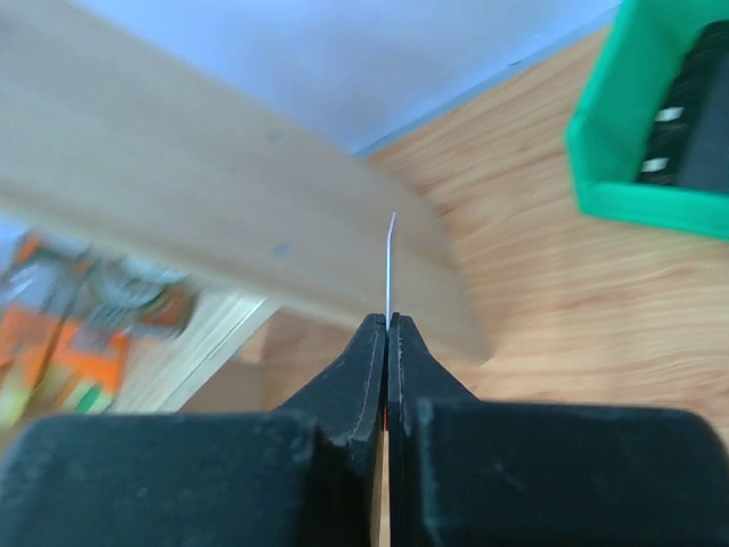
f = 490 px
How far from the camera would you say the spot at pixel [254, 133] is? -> 39.4 centimeters.
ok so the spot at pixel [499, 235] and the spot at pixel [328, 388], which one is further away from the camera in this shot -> The spot at pixel [499, 235].
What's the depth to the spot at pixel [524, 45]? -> 50.3 centimeters.
